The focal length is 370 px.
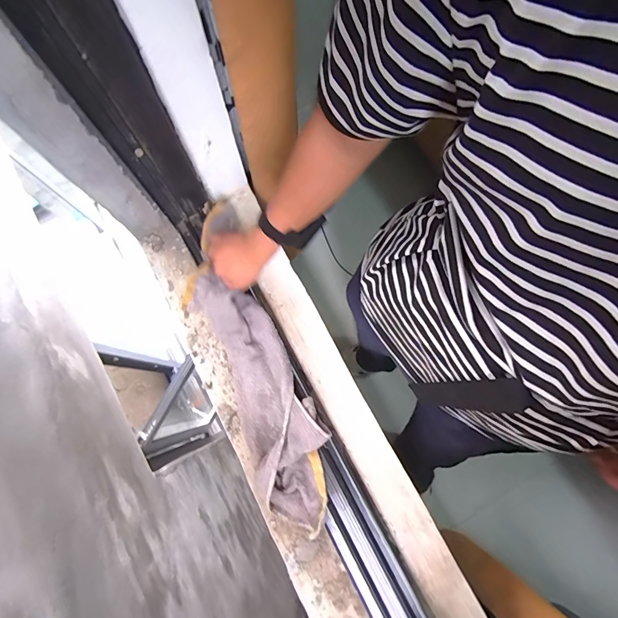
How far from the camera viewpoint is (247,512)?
230.6 cm

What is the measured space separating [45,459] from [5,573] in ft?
0.989

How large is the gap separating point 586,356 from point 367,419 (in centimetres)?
46.4

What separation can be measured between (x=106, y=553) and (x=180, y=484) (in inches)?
26.20

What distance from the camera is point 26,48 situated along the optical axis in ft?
1.173

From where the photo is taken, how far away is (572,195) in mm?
191

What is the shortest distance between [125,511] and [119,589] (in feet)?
0.760

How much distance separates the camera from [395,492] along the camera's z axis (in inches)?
25.46

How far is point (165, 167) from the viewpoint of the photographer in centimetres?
57.4

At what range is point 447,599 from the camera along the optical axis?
61.6cm

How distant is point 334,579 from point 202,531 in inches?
46.74

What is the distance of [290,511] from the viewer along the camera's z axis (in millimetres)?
629

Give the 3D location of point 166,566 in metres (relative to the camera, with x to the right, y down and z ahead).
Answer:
(-0.460, 0.825, 1.240)

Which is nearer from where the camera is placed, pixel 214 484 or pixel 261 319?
pixel 261 319

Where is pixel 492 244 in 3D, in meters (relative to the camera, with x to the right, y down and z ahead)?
(0.127, -0.046, 0.261)

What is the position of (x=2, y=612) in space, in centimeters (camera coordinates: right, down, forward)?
(-56.3, 55.4, 70.6)

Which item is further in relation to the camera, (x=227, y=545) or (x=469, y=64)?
(x=227, y=545)

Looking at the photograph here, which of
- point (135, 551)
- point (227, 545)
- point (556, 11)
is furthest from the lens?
point (227, 545)

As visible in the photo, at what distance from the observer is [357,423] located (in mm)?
673

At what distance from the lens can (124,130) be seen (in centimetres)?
48.2

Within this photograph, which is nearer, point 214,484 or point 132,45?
point 132,45

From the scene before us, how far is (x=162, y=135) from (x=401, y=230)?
36.7cm

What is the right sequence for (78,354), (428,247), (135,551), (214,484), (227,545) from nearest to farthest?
(428,247)
(135,551)
(78,354)
(227,545)
(214,484)
